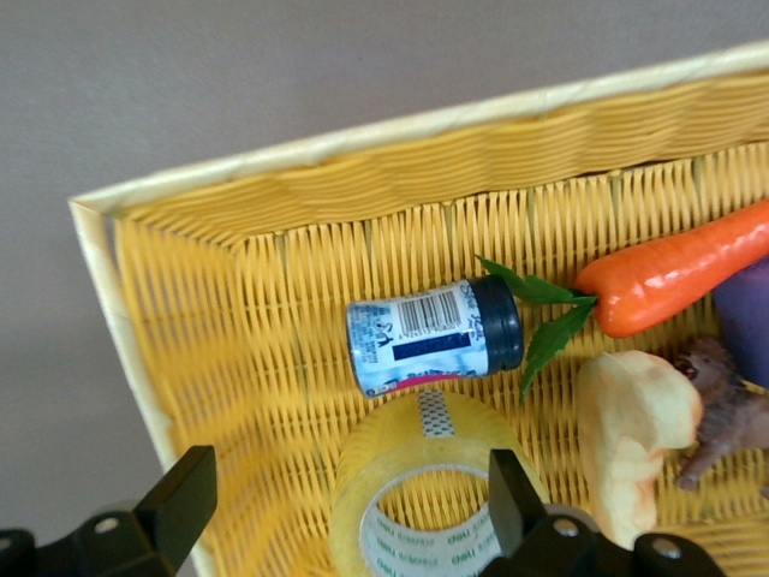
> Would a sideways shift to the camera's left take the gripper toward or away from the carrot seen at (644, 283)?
Away from.
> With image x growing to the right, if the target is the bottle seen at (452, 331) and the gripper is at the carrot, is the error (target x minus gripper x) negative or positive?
Negative.
